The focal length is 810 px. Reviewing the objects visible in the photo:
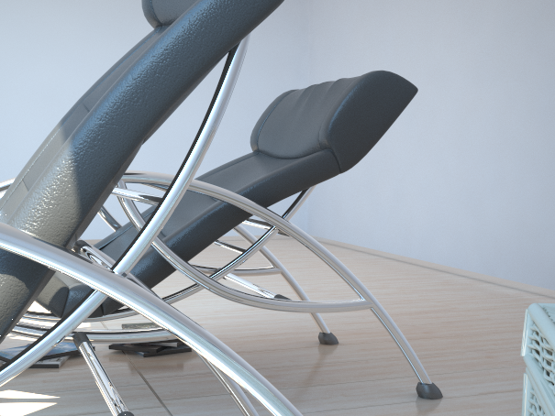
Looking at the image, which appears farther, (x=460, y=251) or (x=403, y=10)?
(x=403, y=10)

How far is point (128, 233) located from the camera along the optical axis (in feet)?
8.71

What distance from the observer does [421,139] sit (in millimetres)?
5495

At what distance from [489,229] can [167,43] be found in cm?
389

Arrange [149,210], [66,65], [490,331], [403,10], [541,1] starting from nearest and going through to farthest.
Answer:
[149,210] < [490,331] < [541,1] < [403,10] < [66,65]

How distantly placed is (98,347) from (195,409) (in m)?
0.87

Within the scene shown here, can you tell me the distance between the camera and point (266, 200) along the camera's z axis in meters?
2.22

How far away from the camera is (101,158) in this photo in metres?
1.12

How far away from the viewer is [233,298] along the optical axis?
7.08 feet

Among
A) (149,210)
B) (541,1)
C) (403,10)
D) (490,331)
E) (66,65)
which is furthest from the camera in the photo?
(66,65)

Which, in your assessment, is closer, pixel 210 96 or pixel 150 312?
pixel 150 312

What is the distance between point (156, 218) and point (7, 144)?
5.78 meters

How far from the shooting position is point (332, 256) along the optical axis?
2.25 meters

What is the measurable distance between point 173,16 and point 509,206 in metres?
3.32

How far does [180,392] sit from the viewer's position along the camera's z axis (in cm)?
242

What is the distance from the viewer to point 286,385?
2.51 m

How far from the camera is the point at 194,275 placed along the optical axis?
6.95ft

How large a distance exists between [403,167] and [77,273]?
4825 millimetres

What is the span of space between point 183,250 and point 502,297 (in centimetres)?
253

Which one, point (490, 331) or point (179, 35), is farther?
point (490, 331)

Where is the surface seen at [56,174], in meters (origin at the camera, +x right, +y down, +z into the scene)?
(-0.30, -0.04, 1.10)

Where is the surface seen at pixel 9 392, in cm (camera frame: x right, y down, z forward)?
(-80, 55, 241)

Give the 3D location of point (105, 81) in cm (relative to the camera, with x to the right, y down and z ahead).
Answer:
(-35, -26, 169)
